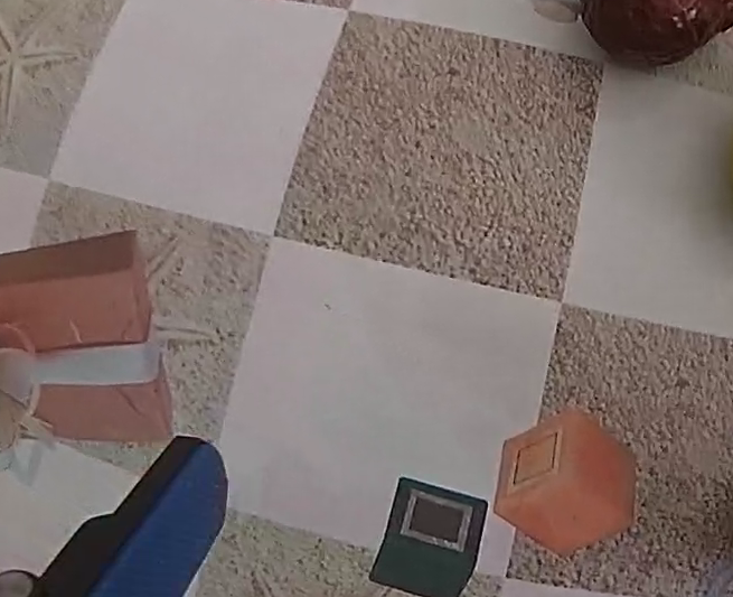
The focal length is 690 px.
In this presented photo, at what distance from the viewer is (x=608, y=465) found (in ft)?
0.45

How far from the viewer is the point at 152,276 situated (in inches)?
6.19

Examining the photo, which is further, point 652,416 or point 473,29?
point 473,29

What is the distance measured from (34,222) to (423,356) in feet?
0.35

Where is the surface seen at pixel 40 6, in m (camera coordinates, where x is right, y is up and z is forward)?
(-0.102, 0.083, 0.177)

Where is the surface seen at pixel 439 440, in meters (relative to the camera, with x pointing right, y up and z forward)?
(0.015, -0.030, 0.143)

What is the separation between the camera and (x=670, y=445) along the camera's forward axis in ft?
0.45

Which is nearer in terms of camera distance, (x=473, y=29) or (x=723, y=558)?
(x=723, y=558)

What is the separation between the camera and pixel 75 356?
0.16m

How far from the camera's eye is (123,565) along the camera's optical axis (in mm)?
82

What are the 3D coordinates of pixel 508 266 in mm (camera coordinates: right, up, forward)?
(31, 7, 147)

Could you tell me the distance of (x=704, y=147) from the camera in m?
0.14

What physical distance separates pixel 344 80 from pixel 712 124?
0.296 feet

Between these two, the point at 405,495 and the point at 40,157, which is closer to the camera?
the point at 405,495

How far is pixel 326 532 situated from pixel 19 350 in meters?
0.09

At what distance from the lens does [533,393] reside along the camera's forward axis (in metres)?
0.14

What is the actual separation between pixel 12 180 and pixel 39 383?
0.178ft

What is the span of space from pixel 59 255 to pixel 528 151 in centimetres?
11.8

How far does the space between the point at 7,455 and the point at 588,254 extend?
15.0 centimetres

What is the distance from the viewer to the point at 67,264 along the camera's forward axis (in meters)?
0.16

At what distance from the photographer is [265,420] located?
14.8 centimetres
